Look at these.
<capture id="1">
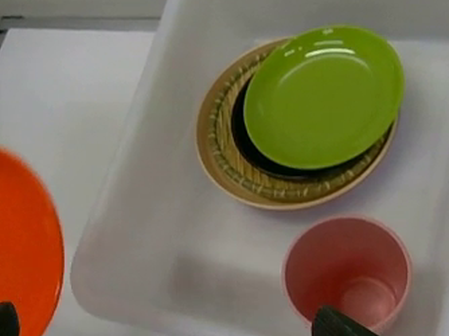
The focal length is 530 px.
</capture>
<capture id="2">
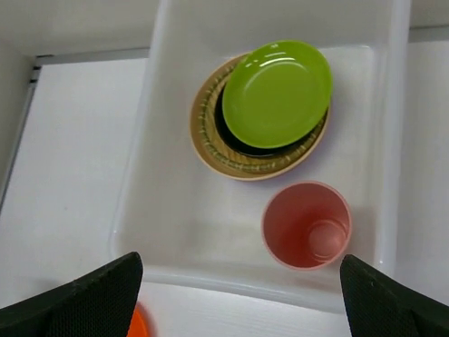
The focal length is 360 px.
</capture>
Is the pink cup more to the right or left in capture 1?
Right

